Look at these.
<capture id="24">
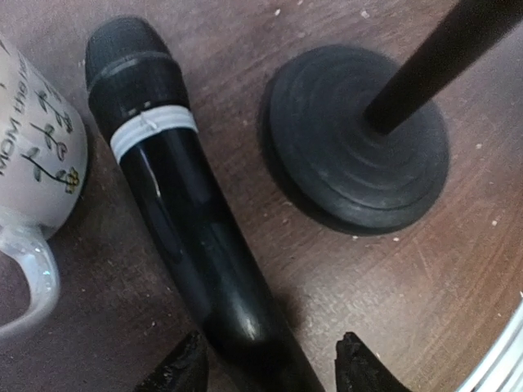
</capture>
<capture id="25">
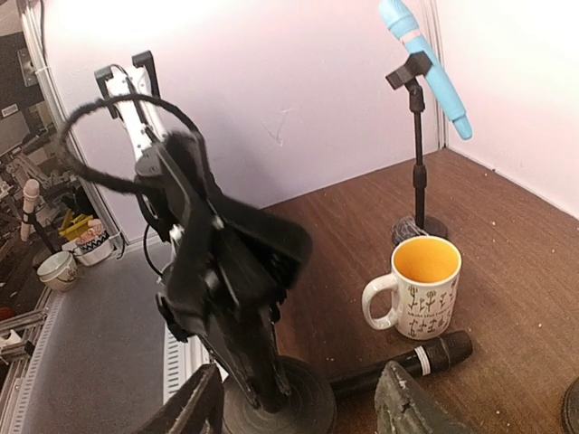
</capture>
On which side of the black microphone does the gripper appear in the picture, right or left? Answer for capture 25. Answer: Left
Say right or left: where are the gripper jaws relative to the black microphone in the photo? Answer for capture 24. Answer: Right
